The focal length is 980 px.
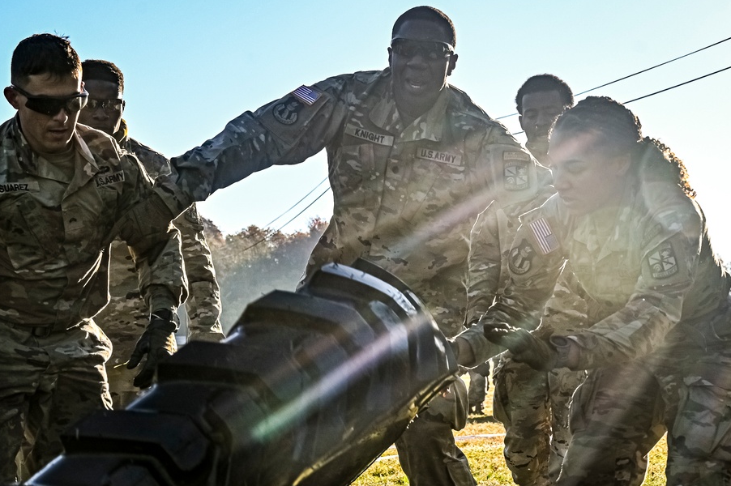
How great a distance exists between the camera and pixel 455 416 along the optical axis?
5078 mm

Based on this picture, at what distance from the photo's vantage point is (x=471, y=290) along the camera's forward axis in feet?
16.6

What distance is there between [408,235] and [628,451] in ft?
5.37

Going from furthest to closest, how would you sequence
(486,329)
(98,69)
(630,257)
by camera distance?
(98,69) → (630,257) → (486,329)

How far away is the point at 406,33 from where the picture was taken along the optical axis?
5.36m

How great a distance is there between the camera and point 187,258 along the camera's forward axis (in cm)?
757

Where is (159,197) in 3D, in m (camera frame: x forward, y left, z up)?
(3.93, 0.83, 0.18)

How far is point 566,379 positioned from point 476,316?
250cm

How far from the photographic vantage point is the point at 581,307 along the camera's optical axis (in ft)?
23.8

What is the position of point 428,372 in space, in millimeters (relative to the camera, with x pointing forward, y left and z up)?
(1379, -88, -181)

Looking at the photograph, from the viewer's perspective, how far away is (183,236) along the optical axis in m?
7.57

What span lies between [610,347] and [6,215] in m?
2.71

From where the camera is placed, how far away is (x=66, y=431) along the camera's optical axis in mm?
1196

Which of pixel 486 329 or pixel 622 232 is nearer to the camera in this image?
pixel 486 329

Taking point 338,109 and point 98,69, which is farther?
point 98,69

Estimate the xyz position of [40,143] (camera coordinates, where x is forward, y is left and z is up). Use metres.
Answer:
(4.56, 1.51, 0.46)

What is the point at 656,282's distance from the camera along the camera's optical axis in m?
4.08

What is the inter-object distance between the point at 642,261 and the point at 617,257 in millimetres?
379

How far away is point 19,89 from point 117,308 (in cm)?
317

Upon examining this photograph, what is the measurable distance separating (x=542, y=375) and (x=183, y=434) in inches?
250

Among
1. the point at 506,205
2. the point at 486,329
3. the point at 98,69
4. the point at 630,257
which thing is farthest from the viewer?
the point at 98,69

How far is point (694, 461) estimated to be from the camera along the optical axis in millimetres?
4296
